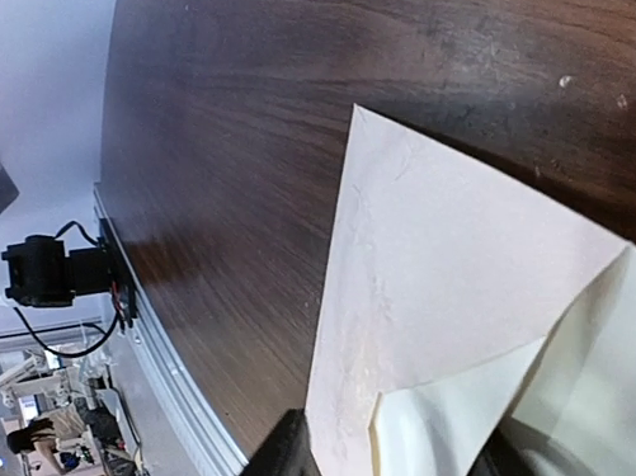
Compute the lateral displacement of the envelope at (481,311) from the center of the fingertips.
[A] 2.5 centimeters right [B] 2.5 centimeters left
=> A
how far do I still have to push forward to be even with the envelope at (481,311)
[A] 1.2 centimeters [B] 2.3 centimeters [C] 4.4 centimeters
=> B
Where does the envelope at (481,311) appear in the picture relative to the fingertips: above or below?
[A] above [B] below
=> A
